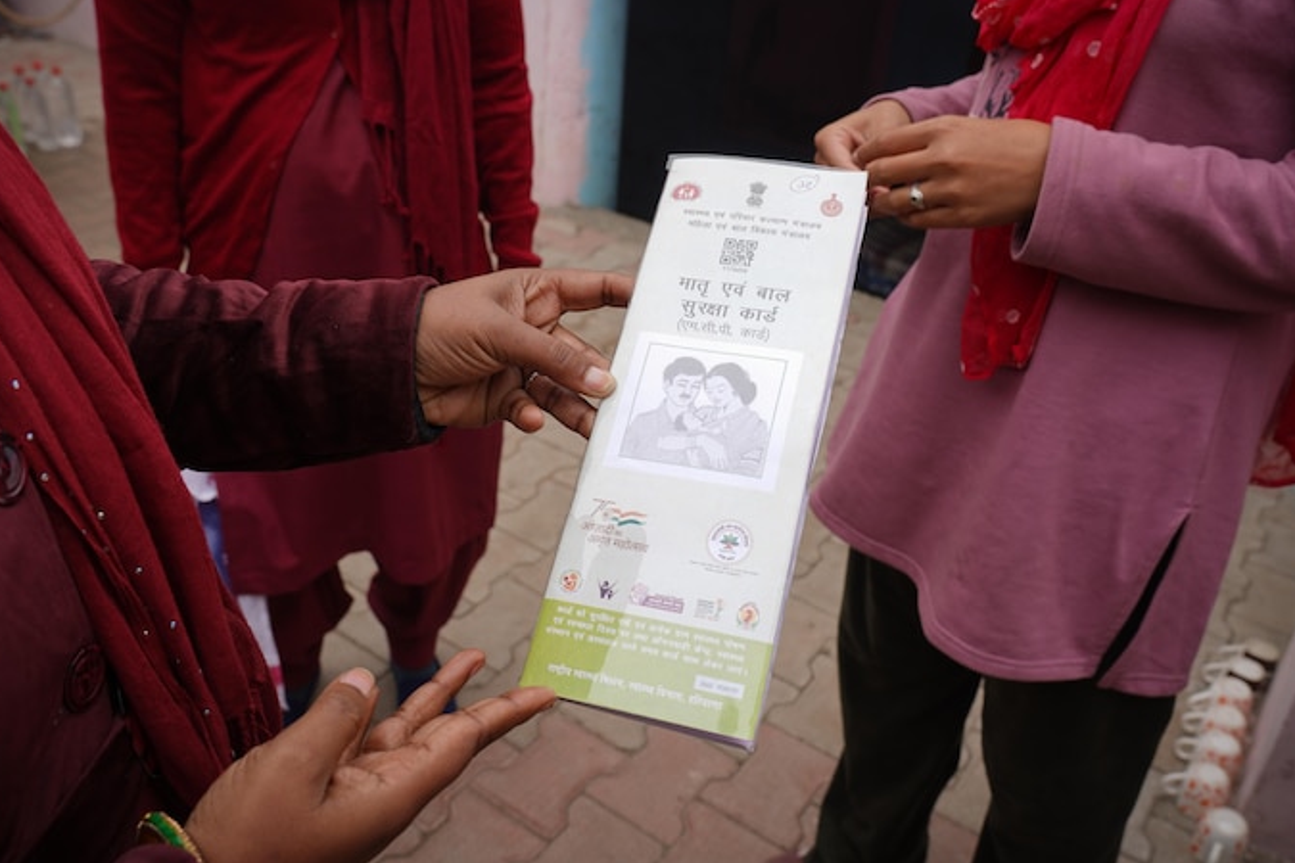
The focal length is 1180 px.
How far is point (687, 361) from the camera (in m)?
0.58
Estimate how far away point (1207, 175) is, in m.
0.57
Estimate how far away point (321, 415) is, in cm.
62.9
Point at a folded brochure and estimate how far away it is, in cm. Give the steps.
Pixel: (706, 449)
Edge pixels: (637, 714), (776, 162)
Size in the image = sqrt((776 - 637)^2 + (714 - 162)^2) = 569 px
True size: about 27.0 cm
Distance = focal length * true size / size in the image = 1180 * 27.0 / 569 = 56.0 cm
